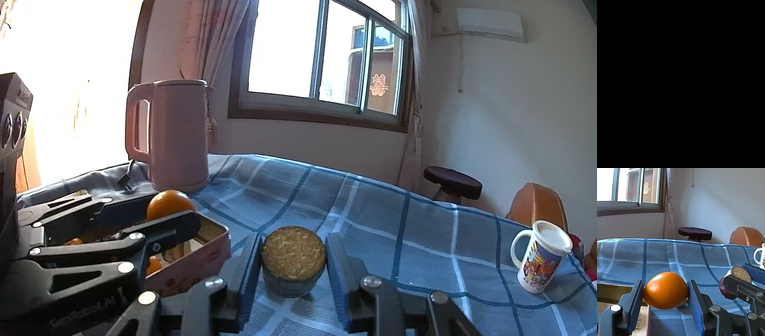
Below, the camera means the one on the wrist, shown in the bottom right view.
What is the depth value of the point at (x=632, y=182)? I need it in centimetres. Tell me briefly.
Looks like 153.8 centimeters.
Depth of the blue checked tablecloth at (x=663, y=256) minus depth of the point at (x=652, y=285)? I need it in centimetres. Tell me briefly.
31.1 centimeters farther.
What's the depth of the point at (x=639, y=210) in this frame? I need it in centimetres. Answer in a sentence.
That's 166.2 centimeters.
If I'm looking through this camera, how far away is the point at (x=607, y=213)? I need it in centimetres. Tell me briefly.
Close to 113.6 centimeters.
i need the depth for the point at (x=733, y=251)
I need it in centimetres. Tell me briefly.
49.7 centimeters, roughly.
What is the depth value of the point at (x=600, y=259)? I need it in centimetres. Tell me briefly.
35.0 centimeters.
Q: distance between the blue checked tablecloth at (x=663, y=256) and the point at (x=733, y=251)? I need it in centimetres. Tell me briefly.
About 28.5 centimeters apart.
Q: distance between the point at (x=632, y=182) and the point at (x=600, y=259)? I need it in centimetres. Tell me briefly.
Around 161.6 centimeters, point to point.
